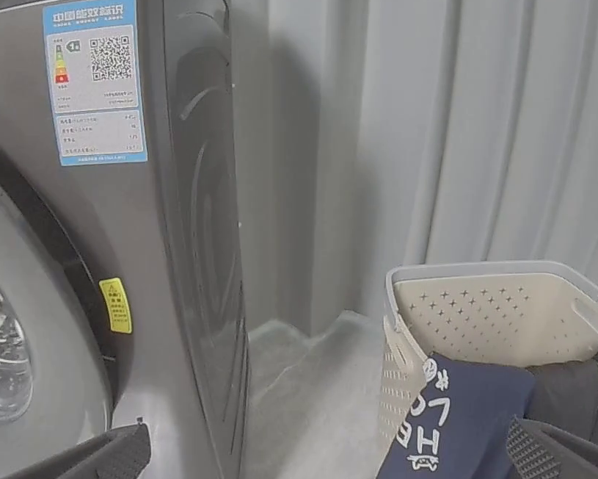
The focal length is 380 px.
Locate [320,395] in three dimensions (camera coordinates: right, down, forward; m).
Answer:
(0.045, 0.345, 0.809)

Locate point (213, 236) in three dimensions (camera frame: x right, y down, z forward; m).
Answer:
(-0.099, -0.004, 0.436)

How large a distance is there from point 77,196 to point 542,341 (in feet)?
2.629

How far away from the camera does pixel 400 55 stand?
0.735 metres

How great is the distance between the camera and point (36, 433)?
1.107ft

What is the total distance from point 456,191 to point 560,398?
584 millimetres

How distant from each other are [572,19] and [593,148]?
0.354 m

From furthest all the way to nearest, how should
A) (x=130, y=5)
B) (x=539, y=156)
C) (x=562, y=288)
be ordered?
(x=539, y=156) → (x=562, y=288) → (x=130, y=5)

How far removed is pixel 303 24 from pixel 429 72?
0.886ft

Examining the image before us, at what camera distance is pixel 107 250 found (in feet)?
0.923

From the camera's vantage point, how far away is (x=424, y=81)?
2.377 feet

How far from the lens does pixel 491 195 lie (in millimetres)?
828

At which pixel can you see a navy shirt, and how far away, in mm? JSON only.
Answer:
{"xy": [431, 444], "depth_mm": 408}

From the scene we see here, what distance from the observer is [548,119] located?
0.794 meters

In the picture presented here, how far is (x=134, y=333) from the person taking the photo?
0.318m

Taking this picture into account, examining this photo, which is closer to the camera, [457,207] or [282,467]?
[282,467]

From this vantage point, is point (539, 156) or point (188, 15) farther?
point (539, 156)

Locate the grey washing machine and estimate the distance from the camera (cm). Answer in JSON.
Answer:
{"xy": [13, 173], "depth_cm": 24.7}

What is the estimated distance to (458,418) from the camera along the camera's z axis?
1.272 feet

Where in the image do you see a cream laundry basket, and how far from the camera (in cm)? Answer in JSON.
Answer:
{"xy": [500, 306], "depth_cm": 66.3}
